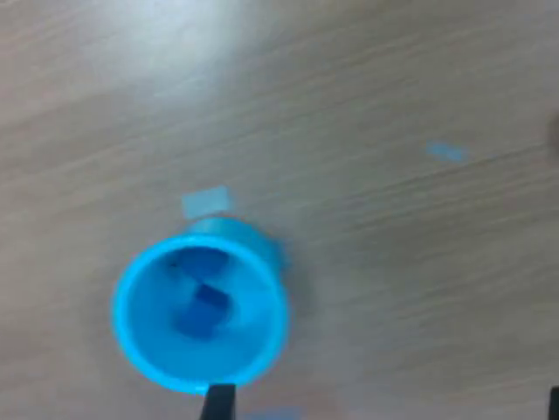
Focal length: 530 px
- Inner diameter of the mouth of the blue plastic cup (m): 0.093 m
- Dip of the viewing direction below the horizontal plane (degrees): 74°
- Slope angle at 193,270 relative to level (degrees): 2°
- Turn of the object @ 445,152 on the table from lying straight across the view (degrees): 14°
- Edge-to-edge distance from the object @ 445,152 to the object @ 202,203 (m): 0.134 m
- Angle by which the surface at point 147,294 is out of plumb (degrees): 8°
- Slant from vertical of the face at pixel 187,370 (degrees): 1°
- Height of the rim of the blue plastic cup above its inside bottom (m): 0.070 m
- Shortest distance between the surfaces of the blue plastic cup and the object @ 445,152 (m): 0.115 m
